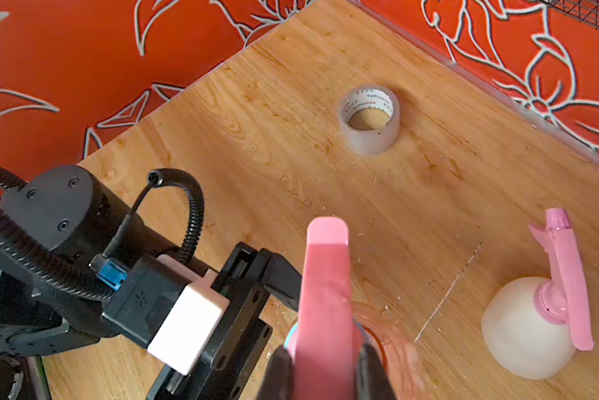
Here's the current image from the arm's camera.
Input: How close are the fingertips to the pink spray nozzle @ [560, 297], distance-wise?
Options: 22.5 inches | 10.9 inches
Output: 10.9 inches
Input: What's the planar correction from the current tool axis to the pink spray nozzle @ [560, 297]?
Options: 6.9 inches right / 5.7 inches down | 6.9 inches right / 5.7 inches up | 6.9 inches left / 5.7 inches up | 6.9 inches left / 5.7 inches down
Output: 6.9 inches right / 5.7 inches down
